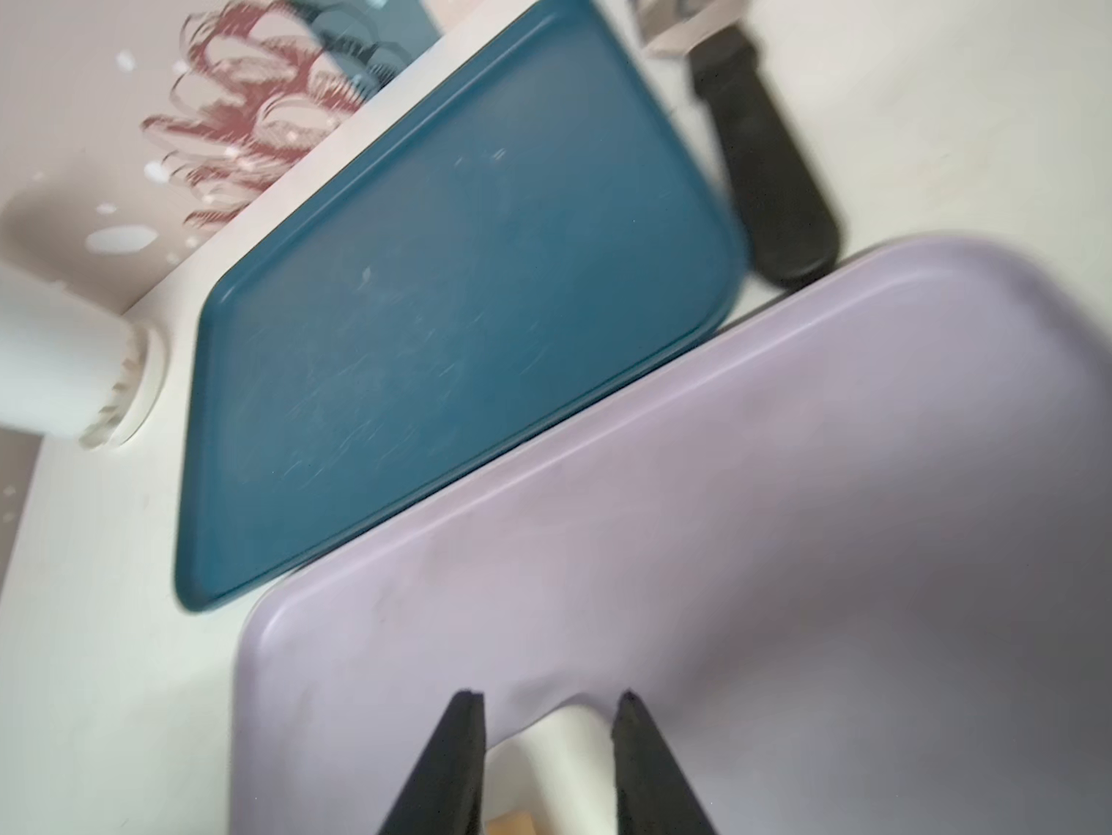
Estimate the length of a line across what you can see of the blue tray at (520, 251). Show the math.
Real span ≈ 38.0 cm
Opposite edges: (185, 456), (675, 134)
Apparent span = √((675 - 185)² + (456 - 134)²) = 586 px
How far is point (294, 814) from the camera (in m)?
0.23
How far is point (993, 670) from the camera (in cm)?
13.6
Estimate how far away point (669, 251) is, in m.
0.23
